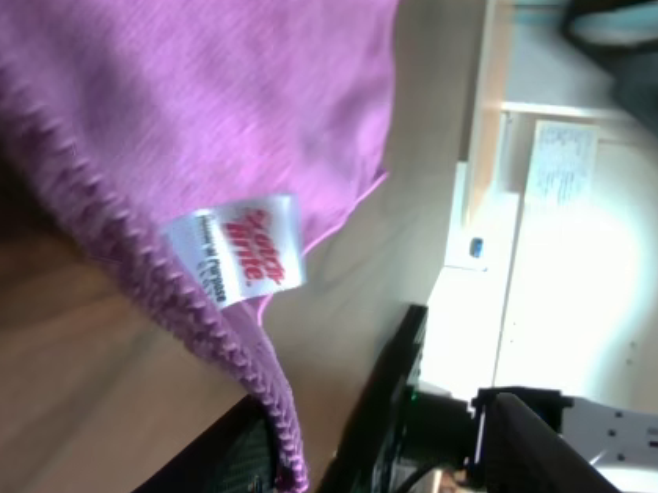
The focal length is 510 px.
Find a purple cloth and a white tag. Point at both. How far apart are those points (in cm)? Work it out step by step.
Purple cloth: at (176, 77), depth ≈ 13.1 cm
White tag: at (236, 239), depth ≈ 15.7 cm
Offset in the image plane ≈ 4.3 cm
Depth offset = 15.7 − 13.1 = 2.6 cm
Straight-line distance = √(offset in the image plane² + depth offset²) = √(4.3² + 2.6²) = 5.0 cm
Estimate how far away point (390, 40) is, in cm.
32.2
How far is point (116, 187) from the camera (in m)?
0.118
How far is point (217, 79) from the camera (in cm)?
14.8
